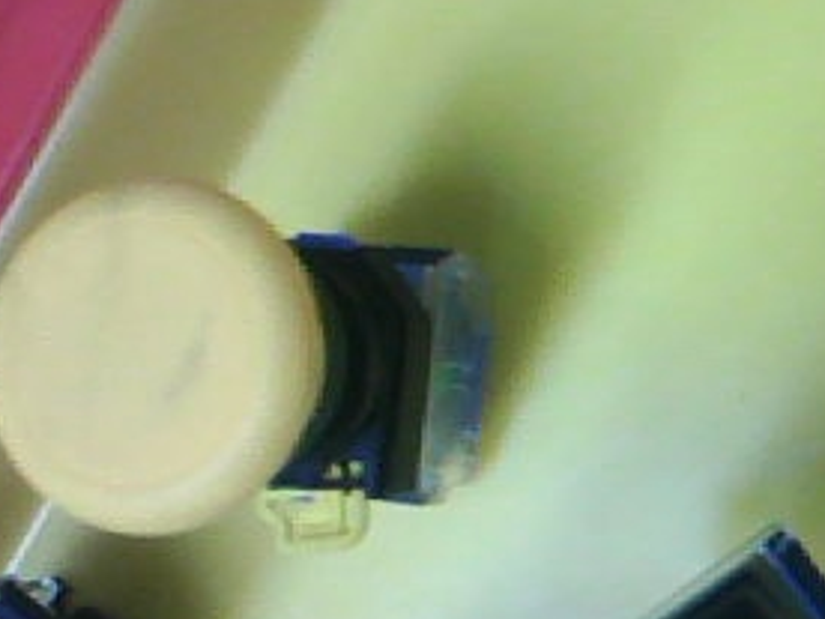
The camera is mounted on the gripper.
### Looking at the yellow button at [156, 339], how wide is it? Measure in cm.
3.8 centimetres

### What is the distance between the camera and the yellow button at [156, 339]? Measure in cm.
16.2 centimetres

